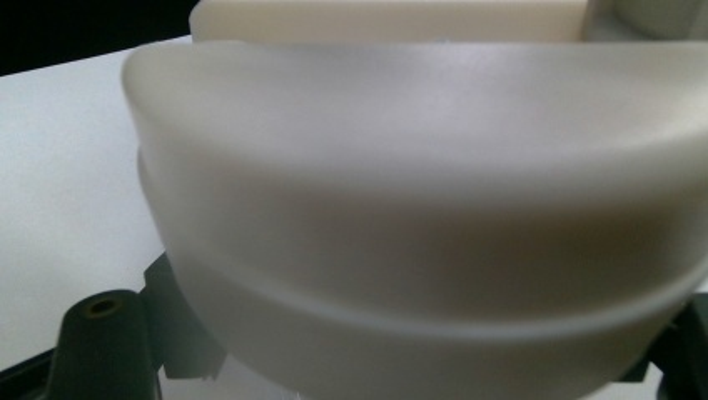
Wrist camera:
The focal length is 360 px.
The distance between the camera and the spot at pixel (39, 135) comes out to 0.233m.
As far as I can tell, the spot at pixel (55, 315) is 0.138m from the camera.
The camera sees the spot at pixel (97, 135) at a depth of 0.236m.
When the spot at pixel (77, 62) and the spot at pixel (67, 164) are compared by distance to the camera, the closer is the spot at pixel (67, 164).
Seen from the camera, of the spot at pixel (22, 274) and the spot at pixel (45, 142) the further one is the spot at pixel (45, 142).
